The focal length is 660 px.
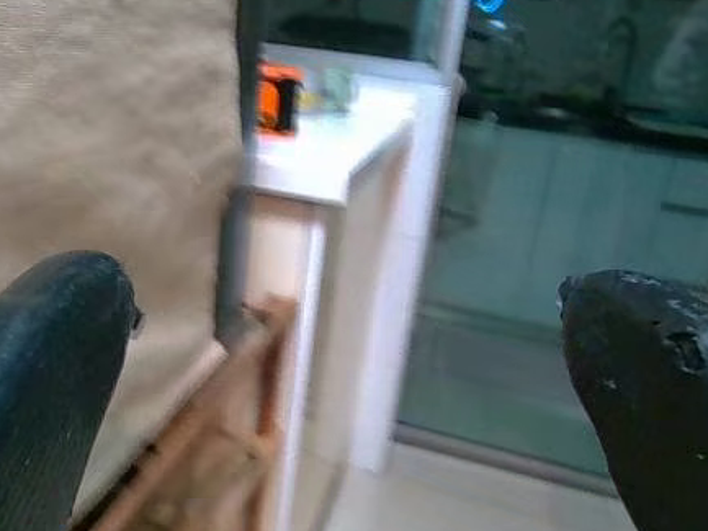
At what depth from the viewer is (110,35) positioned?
31.4 cm

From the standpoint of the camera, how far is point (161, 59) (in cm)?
36.3

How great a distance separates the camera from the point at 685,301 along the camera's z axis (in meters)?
0.079

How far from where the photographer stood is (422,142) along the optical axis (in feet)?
3.475

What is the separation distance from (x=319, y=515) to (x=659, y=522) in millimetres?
1033

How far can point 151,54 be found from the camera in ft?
1.159

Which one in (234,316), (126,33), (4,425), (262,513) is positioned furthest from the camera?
(262,513)

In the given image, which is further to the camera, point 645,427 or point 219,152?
point 219,152

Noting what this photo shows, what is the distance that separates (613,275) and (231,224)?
48.1cm

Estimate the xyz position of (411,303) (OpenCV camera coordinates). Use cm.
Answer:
(9.3, 6.1, 111.8)

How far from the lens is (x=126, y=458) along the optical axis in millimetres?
420

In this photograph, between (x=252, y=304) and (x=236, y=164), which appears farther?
(x=252, y=304)

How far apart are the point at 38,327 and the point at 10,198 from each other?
0.237 m

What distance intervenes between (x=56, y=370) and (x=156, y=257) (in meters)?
0.353

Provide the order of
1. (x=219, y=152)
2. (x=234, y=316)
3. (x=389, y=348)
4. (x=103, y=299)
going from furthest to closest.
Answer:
(x=389, y=348)
(x=234, y=316)
(x=219, y=152)
(x=103, y=299)

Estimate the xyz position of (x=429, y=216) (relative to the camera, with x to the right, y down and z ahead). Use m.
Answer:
(0.121, -0.082, 1.093)

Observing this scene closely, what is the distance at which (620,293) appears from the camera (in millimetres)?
85

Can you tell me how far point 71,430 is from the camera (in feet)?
0.249

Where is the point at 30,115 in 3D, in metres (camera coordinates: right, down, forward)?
(-0.142, -0.066, 0.273)

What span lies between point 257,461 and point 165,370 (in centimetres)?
31.6

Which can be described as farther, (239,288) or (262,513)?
(262,513)

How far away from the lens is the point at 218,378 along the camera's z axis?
0.551m
